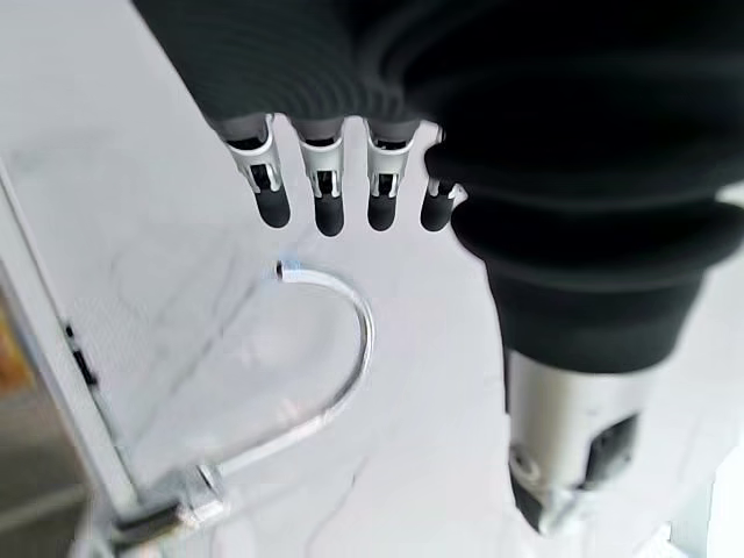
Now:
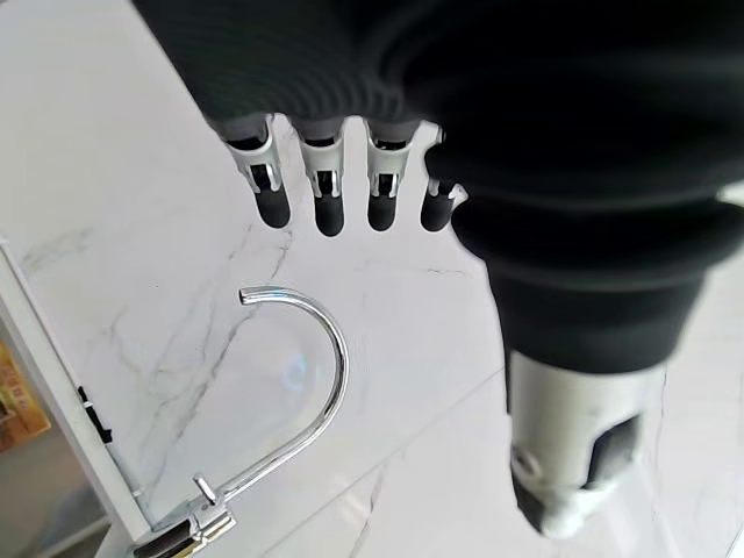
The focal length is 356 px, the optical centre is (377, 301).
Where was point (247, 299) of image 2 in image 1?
[283, 269]
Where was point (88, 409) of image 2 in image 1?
[76, 353]
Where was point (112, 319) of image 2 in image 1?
[114, 249]
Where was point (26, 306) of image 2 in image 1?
[11, 212]
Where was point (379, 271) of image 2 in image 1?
[415, 255]
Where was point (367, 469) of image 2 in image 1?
[353, 449]
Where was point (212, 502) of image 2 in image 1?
[208, 485]
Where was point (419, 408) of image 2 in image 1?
[415, 401]
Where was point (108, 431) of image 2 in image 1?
[94, 374]
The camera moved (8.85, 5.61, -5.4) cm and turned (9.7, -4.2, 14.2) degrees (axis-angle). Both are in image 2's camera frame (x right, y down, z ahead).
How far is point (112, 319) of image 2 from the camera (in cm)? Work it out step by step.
Same point in image 1: (114, 249)
Lens distortion: small
Corrected for the turn = (114, 249) rotated by (-9.7, 4.2, -14.2) degrees = (154, 370)
Shift in y = 370 − 319 = 51 px
Pixels from centre = 370 − 301 = 69 px
Depth = (focal length × move down − pixels from centre × move ahead) ÷ shift = (356 × 5.61 − 69 × (-5.4)) ÷ 51 = (1997.16 − (-372.6)) ÷ 51 = 2369.76 ÷ 51 = 46.5 cm
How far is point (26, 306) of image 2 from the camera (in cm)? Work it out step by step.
Same point in image 1: (11, 212)
Lens distortion: small
Corrected for the turn = (11, 212) rotated by (-9.7, 4.2, -14.2) degrees = (60, 359)
Shift in y = 359 − 306 = 53 px
Pixels from centre = 359 − 301 = 58 px
Depth = (focal length × move down − pixels from centre × move ahead) ÷ shift = (356 × 5.61 − 58 × (-5.4)) ÷ 53 = (1997.16 − (-313.2)) ÷ 53 = 2310.36 ÷ 53 = 43.6 cm
